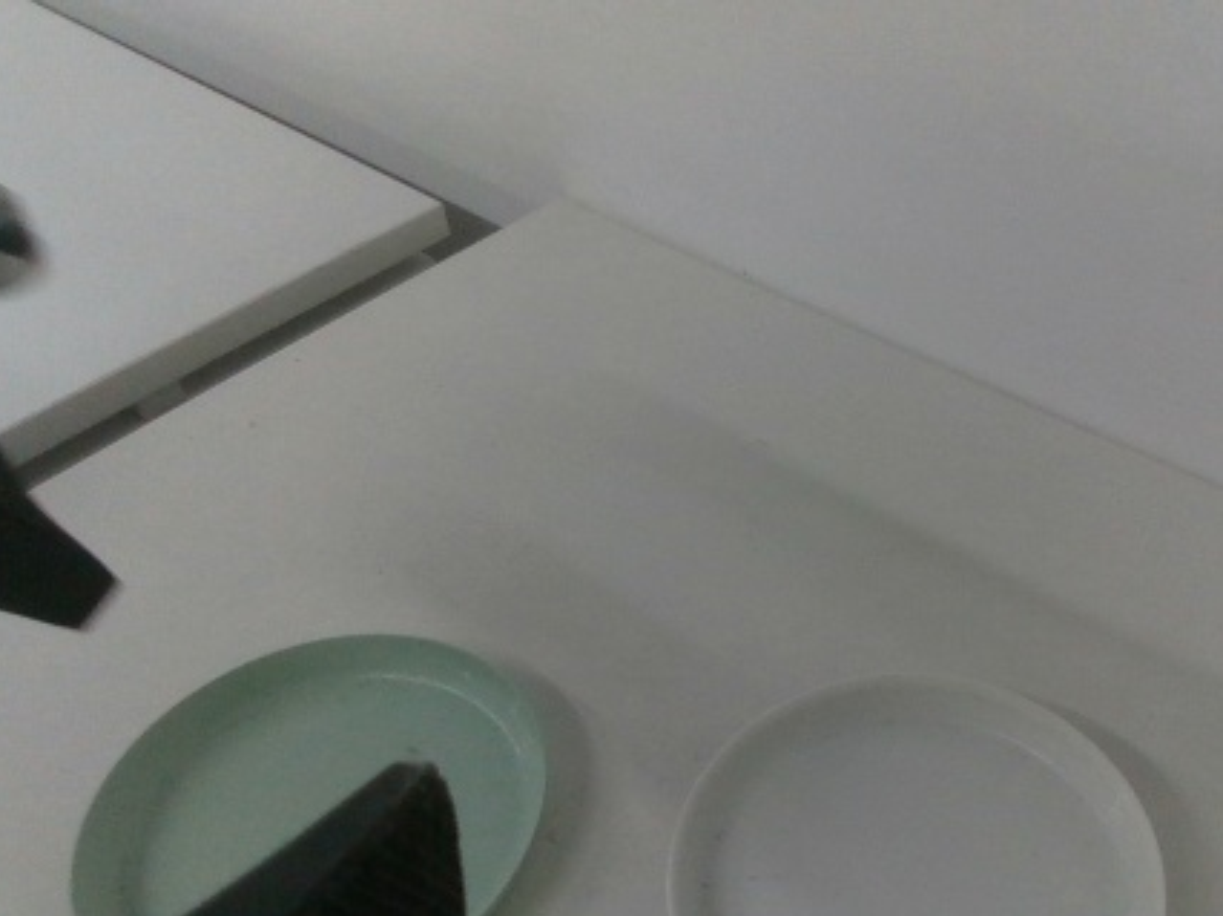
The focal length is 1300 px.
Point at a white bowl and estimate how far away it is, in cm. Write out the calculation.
Pixel: (917, 860)
Endpoints: (673, 855), (1161, 855)
Size in pixels = 1161 − 673 = 488 px
Actual size ≈ 19.2 cm
Depth = focal length × actual size ÷ size in pixels = 1300 × 19.2 ÷ 488 = 51.1 cm
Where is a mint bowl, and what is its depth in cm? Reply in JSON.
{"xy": [302, 791], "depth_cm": 55.9}
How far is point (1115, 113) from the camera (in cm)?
58.7
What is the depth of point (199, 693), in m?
0.579
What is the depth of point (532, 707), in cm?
58.6
